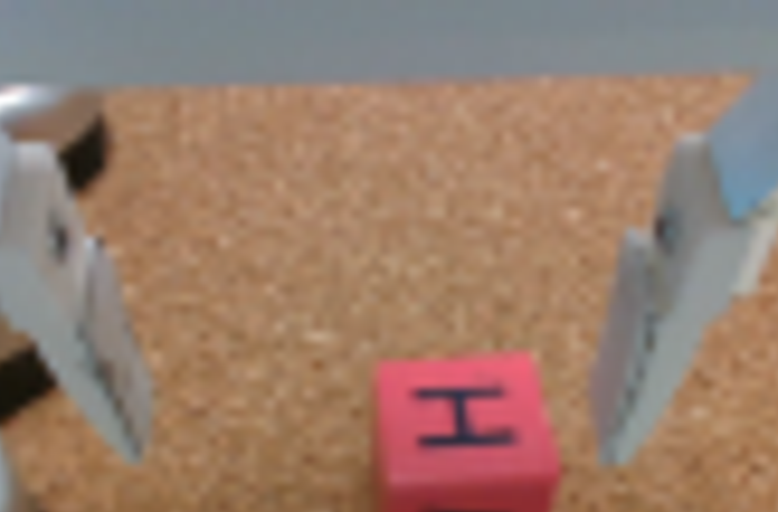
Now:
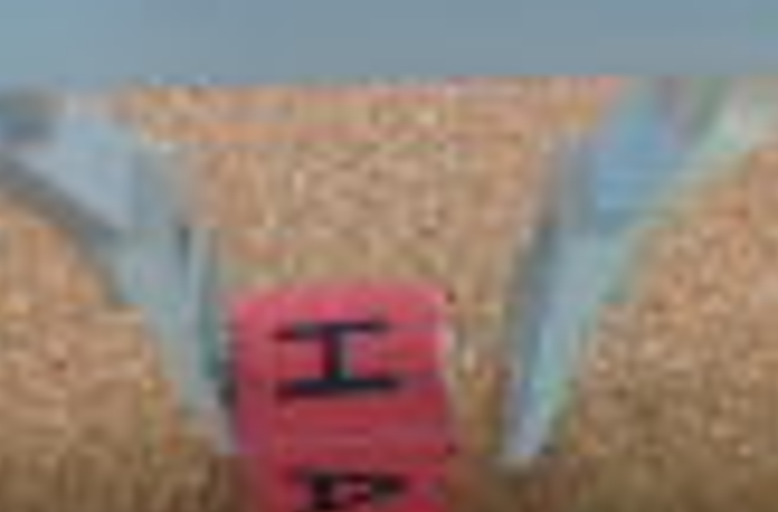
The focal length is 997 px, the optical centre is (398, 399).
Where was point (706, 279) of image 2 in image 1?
[742, 361]
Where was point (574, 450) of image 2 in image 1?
[639, 499]
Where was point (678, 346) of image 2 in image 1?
[721, 414]
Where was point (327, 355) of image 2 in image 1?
[457, 413]
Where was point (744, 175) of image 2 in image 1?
[767, 271]
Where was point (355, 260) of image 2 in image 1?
[442, 337]
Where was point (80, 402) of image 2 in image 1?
[217, 448]
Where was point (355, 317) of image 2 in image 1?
[476, 385]
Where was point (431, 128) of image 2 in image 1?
[500, 219]
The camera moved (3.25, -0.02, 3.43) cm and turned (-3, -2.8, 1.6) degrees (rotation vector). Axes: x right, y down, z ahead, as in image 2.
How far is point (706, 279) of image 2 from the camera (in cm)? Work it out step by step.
Match in image 1: (742, 361)
Lens distortion: small
Corrected for the turn = (742, 361) rotated by (3, 2.8, -1.6) degrees = (797, 297)
Disparity in x = 797 - 706 = 91 px
Pixels from centre = 797 - 398 = 399 px
Depth = (focal length × move right - pixels from centre × move ahead) / disparity = (997 × 3.25 - 399 × 3.43) / 91 = (3240.25 - 1368.57) / 91 = 1871.68 / 91 = 20.6 cm
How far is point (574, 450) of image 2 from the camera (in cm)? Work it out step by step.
Match in image 1: (639, 499)
Lens distortion: small
Corrected for the turn = (639, 499) rotated by (3, 2.8, -1.6) degrees = (692, 440)
Disparity in x = 692 - 574 = 118 px
Pixels from centre = 692 - 398 = 294 px
Depth = (focal length × move right - pixels from centre × move ahead) / disparity = (997 × 3.25 - 294 × 3.43) / 118 = (3240.25 - 1008.42) / 118 = 2231.83 / 118 = 18.9 cm
